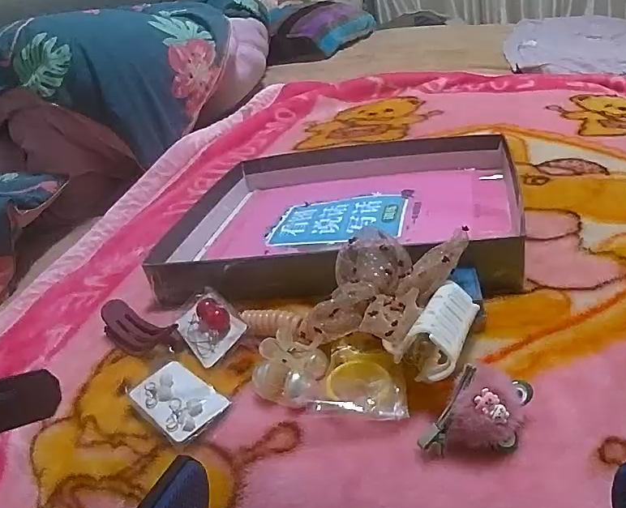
For this image, determine the depth of the shallow dark box at pixel [516, 181]. I need it in m. Roughly 0.388 metres
What depth would a depth sensor at the camera report for the sheer bow at pixel [390, 287]? I need it in m. Roughly 0.293 metres
How far back from the lens is the spot at [583, 355]? I need it in m. Roughly 0.251 metres
At what distance from the camera does the fuzzy pink clip at pixel [483, 413] appear? I need it in m. Roughly 0.204 metres
Tell me the distance from the viewpoint to the pearl earring card at pixel [179, 399]. I need it in m. Roughly 0.280 metres
Give the depth of the yellow packet at pixel [362, 380] relative to the camera. I need it in m. Roughly 0.259 metres
Which is further off, the spot at [293, 450] or the spot at [304, 19]? The spot at [304, 19]
